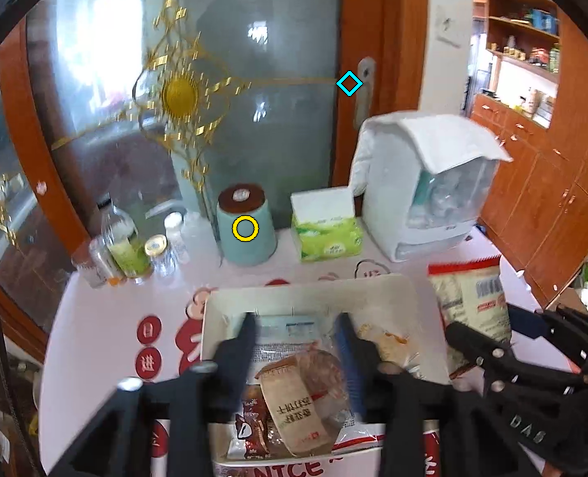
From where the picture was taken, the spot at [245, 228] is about 439 mm away.
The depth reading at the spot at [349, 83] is 414 mm.
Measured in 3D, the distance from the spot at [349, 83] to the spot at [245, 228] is 344 mm.
